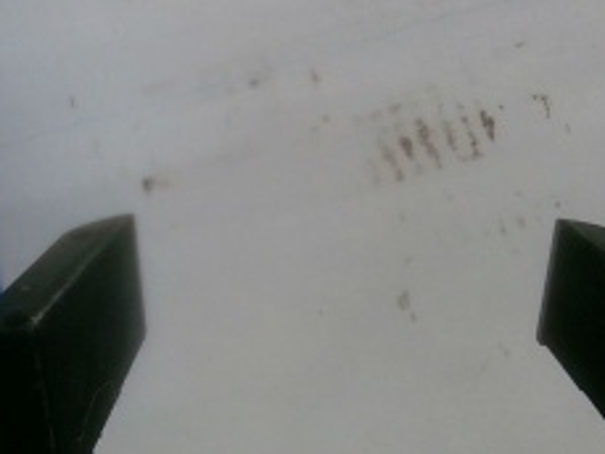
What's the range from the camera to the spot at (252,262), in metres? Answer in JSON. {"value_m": 0.294}
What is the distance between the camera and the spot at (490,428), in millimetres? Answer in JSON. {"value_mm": 299}
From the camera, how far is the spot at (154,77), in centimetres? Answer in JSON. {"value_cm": 29.5}
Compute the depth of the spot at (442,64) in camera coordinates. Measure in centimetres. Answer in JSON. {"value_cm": 30.8}
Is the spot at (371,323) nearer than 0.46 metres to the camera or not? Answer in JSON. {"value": true}
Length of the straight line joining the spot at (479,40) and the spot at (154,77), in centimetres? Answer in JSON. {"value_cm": 17.3}
